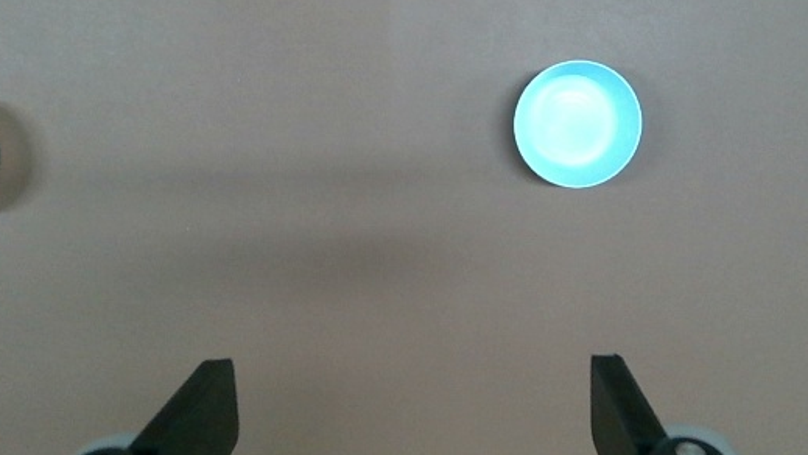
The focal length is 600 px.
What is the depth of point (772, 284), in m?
0.62
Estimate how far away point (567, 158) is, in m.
0.61
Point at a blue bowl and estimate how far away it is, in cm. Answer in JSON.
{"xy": [578, 125], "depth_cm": 60.8}
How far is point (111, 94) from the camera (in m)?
0.62
